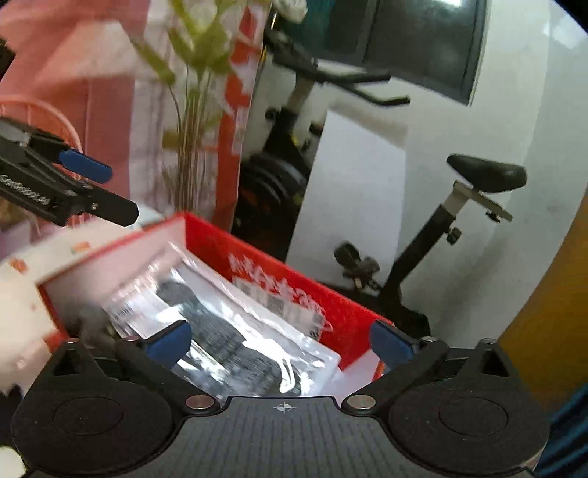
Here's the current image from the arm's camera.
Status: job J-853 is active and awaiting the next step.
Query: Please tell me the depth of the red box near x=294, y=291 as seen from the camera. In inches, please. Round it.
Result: 12
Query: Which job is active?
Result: Job J-853
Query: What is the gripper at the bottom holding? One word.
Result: Nothing
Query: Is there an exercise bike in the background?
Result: Yes, an exercise bike stands by the wall.
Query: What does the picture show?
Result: A black gripper is in front of an open red and white box holding clear plastic-wrapped items, with a second robot gripper at the left and an exercise bike and a plant behind.
